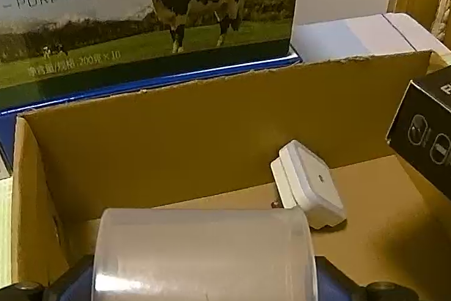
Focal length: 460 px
[INFO] est. length of the white plug adapter seen at (x=302, y=178): 73 mm
[INFO] viewer distance to the white plug adapter seen at (x=302, y=178): 345 mm
